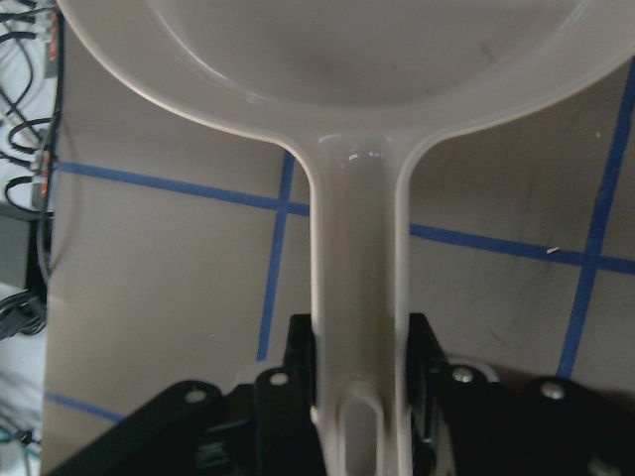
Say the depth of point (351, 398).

around 14.8cm

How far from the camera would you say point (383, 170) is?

around 14.8cm

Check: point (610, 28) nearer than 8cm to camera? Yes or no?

no

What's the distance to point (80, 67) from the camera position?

around 44.6cm

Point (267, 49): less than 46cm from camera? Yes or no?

yes

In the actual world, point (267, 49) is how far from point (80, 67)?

around 34.5cm

